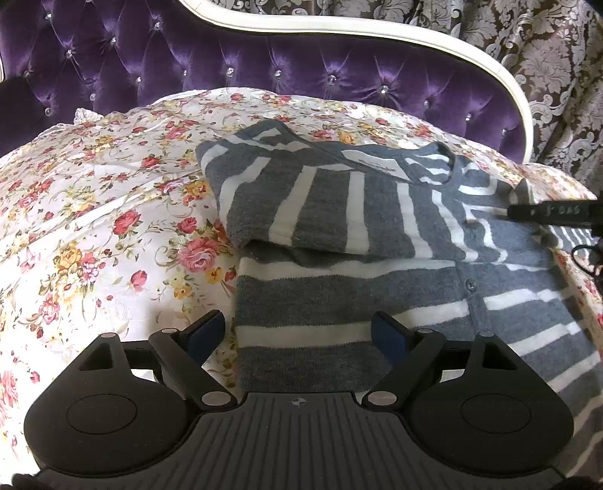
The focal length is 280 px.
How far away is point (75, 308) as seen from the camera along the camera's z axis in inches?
5.29

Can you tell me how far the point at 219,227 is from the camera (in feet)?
0.604

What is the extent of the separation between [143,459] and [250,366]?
3.67 inches

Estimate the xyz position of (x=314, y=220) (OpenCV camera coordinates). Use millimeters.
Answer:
(10, -19, 170)

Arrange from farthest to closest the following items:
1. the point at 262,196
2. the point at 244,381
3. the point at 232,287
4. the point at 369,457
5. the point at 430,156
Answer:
the point at 430,156 > the point at 262,196 > the point at 232,287 > the point at 244,381 > the point at 369,457

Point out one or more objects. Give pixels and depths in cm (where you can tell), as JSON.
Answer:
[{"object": "purple headboard", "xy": [263, 63], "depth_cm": 41.7}, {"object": "floral bedspread", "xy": [94, 225], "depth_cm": 17.7}, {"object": "neck label", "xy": [377, 163]}, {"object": "striped cardigan", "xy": [377, 234], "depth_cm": 17.8}]

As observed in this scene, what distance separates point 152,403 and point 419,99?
21.25 inches

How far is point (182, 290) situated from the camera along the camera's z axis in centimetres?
15.0

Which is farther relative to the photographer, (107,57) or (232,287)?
(107,57)

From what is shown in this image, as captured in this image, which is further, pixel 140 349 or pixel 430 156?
pixel 430 156

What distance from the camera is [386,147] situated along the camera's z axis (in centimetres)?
30.4

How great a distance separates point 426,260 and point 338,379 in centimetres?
10.1

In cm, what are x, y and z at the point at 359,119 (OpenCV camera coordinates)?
(9.8, -21.1, 40.6)

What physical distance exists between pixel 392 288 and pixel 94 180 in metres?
0.286

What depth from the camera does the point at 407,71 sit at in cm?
39.0

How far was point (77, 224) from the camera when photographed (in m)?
0.177

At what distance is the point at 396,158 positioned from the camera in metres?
0.298

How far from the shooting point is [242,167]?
211mm
